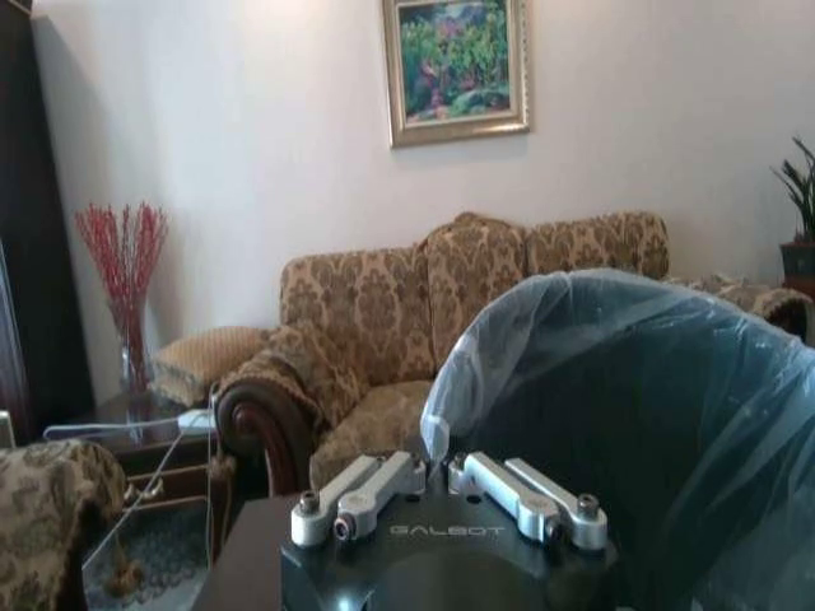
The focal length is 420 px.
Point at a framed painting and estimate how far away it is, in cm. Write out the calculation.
Position in the image: (453, 51)
Edge pixels: (388, 73), (526, 67)
Apparent size = sqrt((526 - 388)**2 + (73 - 67)**2) = 138 px
True size ~ 78.1 cm
Depth = focal length * true size / apparent size = 420 * 78.1 / 138 = 237.7 cm
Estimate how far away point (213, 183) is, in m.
2.29
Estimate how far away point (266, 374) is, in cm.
153.7
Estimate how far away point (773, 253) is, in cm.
251.5
